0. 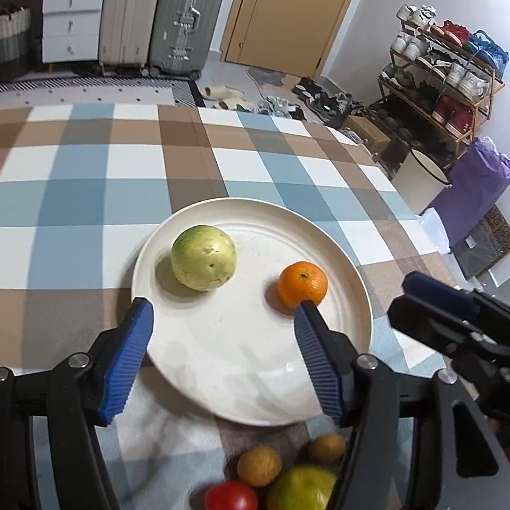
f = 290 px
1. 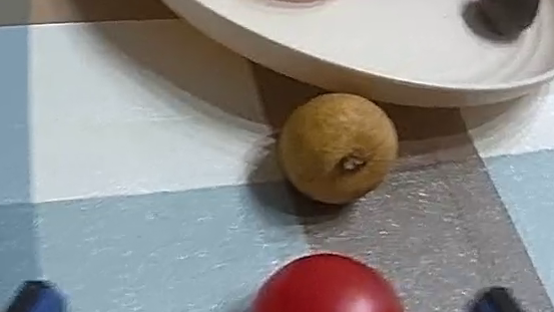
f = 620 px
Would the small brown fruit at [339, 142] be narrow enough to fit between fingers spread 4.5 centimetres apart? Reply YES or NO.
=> YES
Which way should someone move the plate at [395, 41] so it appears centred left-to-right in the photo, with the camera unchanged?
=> left
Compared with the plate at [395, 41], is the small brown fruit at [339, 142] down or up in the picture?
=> down
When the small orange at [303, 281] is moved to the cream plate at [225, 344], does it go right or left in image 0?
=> left
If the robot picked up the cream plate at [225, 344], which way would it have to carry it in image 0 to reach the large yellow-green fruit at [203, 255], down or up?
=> up
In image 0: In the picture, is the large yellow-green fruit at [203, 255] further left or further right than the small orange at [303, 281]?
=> left
